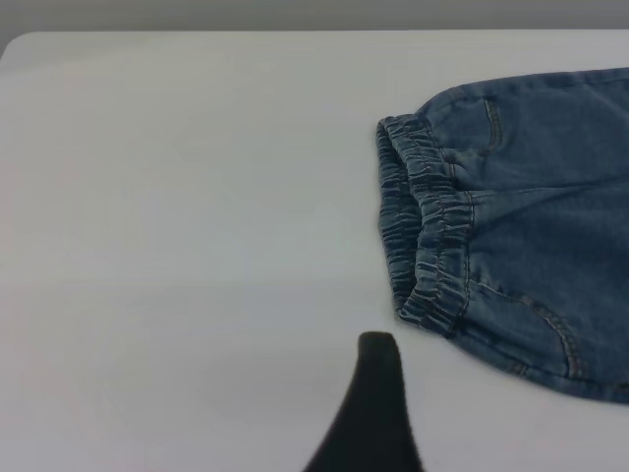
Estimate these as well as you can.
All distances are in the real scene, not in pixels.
point-to-point distance the spot at <156, 410>–the spot at <600, 373>:
33.0cm
distance from camera to the spot at <156, 410>:
44.1cm
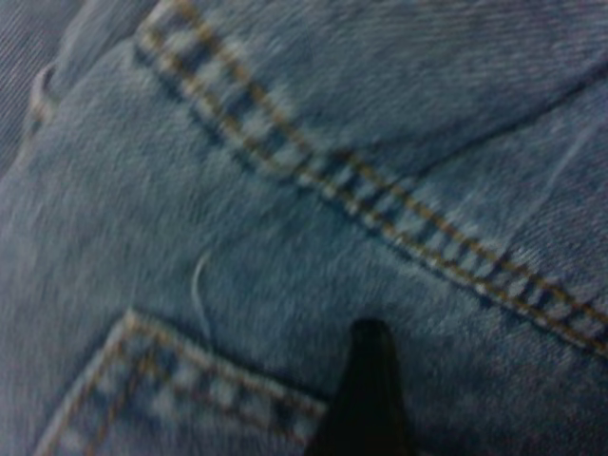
point-to-point distance the spot at <342, 263>–the spot at <414, 282>:
1.6cm
distance from camera to the spot at <349, 257>:
12.1cm
